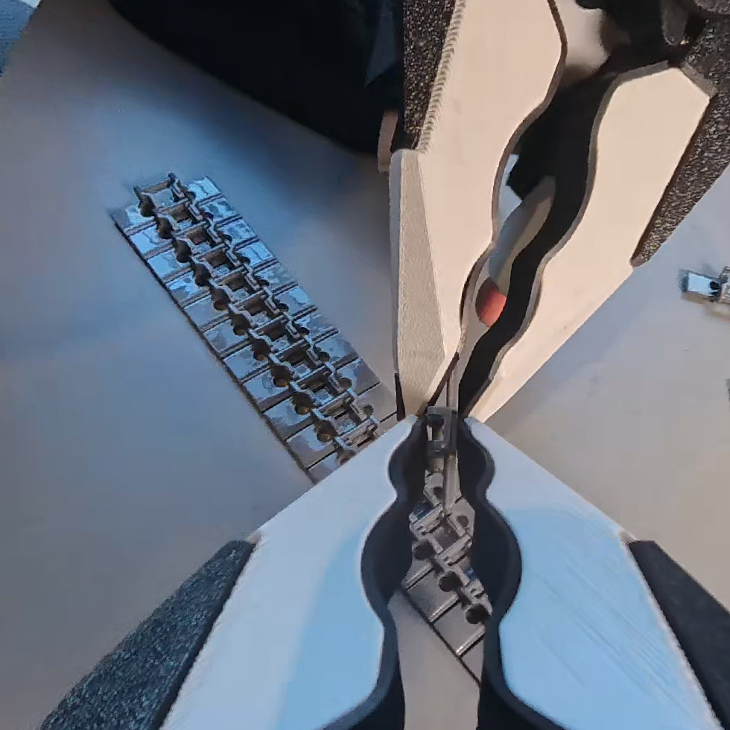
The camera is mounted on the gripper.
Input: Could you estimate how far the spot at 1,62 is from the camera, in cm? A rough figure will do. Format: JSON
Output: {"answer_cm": 39}
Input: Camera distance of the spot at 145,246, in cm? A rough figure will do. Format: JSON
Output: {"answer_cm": 24}
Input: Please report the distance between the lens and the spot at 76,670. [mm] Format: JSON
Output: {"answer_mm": 157}
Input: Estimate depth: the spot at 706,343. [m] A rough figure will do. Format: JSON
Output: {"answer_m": 0.22}
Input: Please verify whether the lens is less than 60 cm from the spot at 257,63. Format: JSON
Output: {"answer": true}
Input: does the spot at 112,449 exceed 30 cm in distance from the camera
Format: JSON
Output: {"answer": false}
